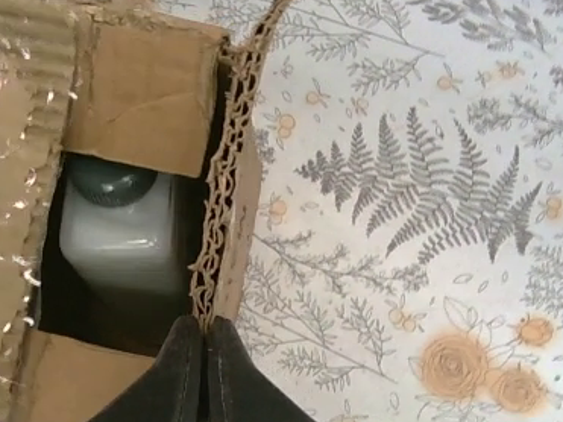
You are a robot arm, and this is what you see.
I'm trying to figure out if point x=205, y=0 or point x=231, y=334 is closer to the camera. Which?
point x=231, y=334
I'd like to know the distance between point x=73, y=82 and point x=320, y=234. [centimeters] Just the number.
24.1
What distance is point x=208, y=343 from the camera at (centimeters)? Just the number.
12.5
